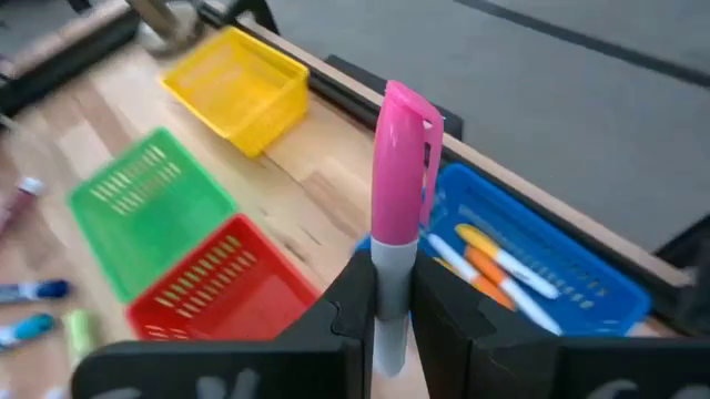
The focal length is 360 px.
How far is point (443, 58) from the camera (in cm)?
167.8
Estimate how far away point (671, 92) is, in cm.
136.5
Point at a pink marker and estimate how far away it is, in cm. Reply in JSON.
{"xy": [403, 134], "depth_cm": 7.6}
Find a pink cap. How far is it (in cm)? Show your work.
Position in the image: (401, 211)
Edges: (397, 244), (414, 92)
Span in pixels = sqrt((414 - 397)^2 + (244 - 92)^2) = 153 px
True span: about 3.4 cm
Distance from the camera = focal length * true span / span in pixels = 360 * 3.4 / 153 = 8.0 cm
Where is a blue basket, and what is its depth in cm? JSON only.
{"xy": [602, 304], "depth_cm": 22.9}
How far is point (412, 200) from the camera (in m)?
0.081
